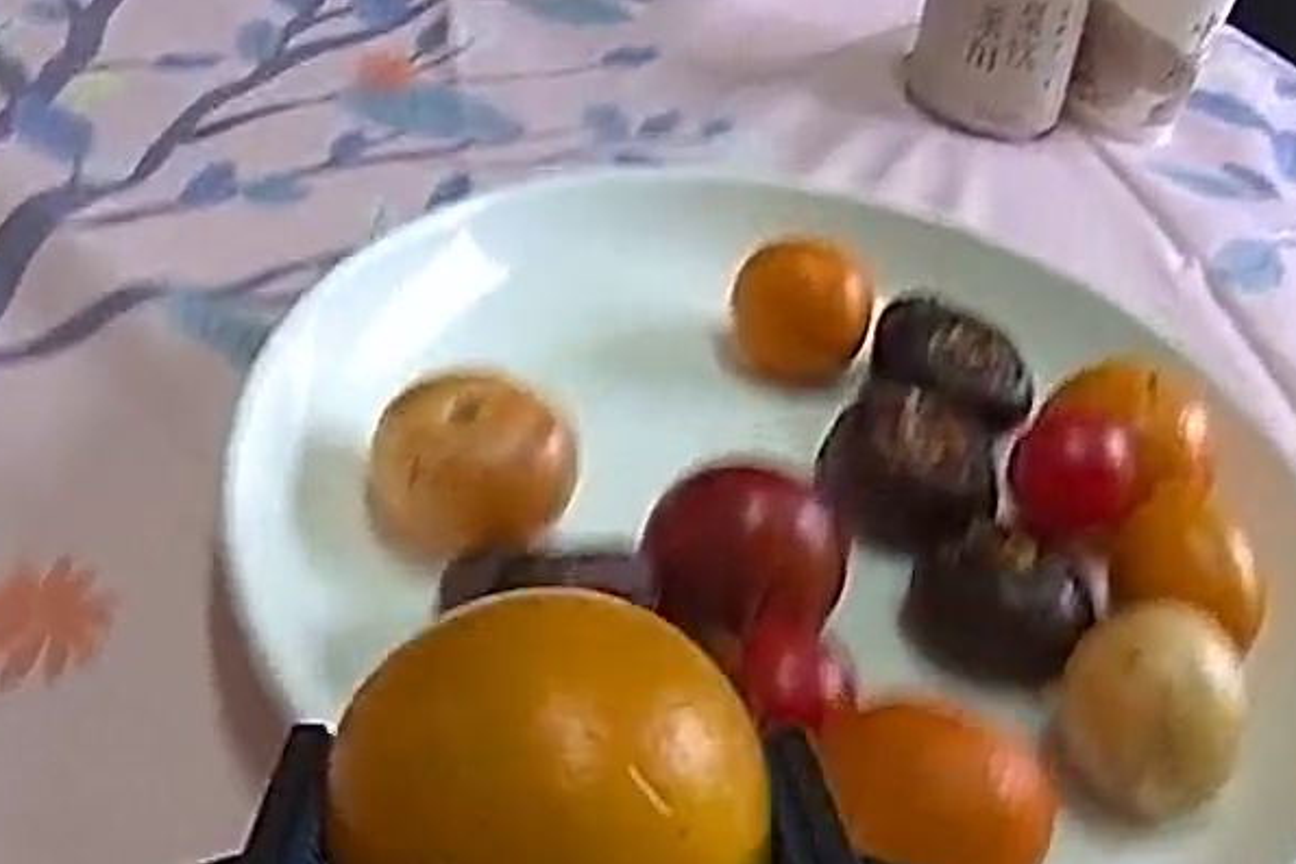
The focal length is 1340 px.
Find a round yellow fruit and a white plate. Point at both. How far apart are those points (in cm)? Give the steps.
Round yellow fruit: at (543, 806), depth ≈ 9.7 cm
White plate: at (591, 286), depth ≈ 35.9 cm
Difference in the image plane ≈ 6.9 cm
Depth difference = 35.9 − 9.7 = 26.2 cm
Total distance = √(difference in the image plane² + depth difference²) = √(6.9² + 26.2²) = 27.1 cm
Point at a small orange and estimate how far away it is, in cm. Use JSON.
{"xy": [931, 786], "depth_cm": 20.4}
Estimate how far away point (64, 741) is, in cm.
25.0
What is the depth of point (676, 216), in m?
0.374
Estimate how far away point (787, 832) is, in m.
0.103
